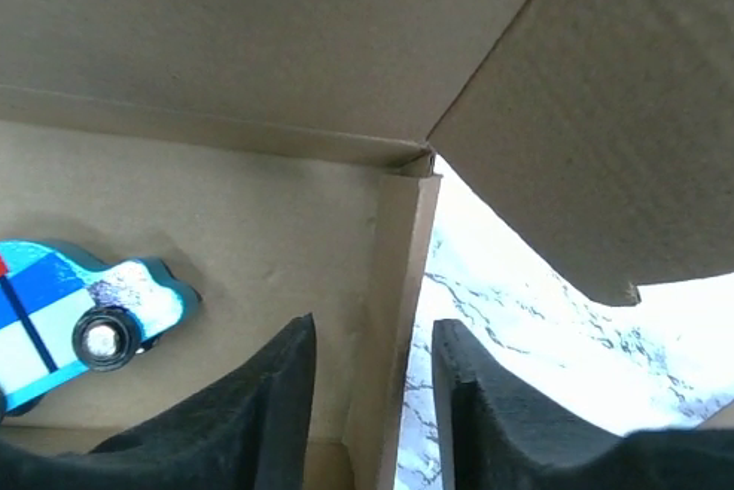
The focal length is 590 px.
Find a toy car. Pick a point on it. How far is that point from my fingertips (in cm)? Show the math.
Where the fingertips would meet: pixel (373, 328), depth ≈ 14.9 cm
Toy car: pixel (37, 313), depth ≈ 15.0 cm
Forward = object depth − fingertip depth = 15.0 − 14.9 = 0.1 cm
Right of the fingertips ≈ -8.7 cm
Down from the fingertips ≈ -0.3 cm
Total distance = √(forward² + right² + down²) = √(0.1² + (-8.7)² + (-0.3)²) = 8.7 cm
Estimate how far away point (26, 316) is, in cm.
15.0
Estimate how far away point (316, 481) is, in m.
0.176
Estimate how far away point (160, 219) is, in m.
0.171
